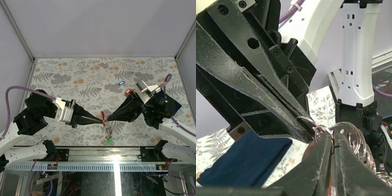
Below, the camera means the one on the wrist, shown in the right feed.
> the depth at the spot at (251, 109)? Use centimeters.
Maybe 21.9 centimeters.
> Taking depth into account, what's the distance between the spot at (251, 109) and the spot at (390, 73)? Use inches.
I'd say 25.7 inches.
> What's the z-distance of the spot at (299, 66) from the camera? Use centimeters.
I'd estimate 35.2 centimeters.
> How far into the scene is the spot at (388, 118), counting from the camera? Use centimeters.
The camera is 67.0 centimeters from the spot at (388, 118).
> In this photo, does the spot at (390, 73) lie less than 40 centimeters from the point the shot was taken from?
no
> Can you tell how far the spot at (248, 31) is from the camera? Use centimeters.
Roughly 20.4 centimeters.
